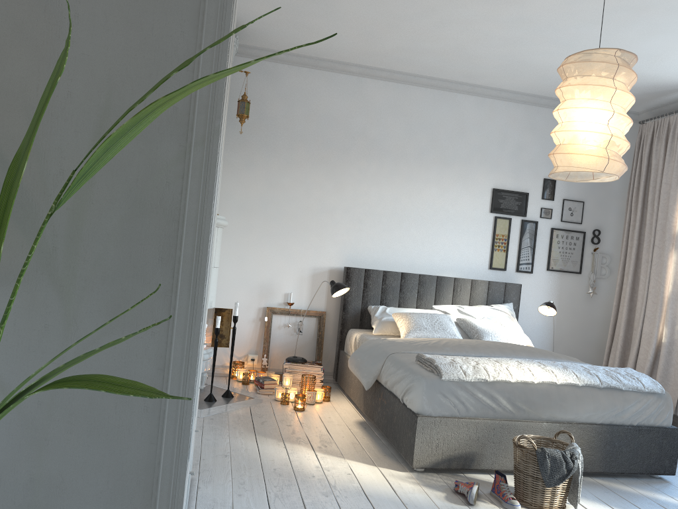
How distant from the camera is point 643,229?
17.6 feet

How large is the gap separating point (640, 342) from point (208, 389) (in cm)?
372

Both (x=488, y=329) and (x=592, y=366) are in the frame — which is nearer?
(x=592, y=366)

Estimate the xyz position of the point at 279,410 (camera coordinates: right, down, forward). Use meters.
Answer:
(-0.42, 1.02, 4.14)

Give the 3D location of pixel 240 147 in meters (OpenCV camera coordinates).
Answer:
(-0.85, -1.01, 5.06)

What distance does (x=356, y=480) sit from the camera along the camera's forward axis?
2.98 m

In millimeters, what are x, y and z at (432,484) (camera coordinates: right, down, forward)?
(480, 1131, 3028)

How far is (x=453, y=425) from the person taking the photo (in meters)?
3.18

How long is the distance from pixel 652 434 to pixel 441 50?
3095mm

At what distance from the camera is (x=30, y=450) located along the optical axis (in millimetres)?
1323

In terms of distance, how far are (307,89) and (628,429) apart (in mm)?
3623

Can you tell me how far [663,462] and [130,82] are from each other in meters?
3.55

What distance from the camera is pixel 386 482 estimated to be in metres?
3.00

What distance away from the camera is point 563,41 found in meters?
4.20

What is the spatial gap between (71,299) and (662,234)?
16.6 feet

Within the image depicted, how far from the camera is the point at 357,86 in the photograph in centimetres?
525

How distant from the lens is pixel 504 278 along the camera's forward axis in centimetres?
560

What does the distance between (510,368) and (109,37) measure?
2.74 meters

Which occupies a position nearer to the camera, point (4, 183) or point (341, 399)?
point (4, 183)

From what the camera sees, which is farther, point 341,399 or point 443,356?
point 341,399

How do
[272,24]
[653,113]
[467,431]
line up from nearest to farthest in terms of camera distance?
[467,431]
[272,24]
[653,113]

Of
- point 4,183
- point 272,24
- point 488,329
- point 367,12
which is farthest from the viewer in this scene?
point 488,329

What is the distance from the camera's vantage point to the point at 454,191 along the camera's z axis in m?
5.47
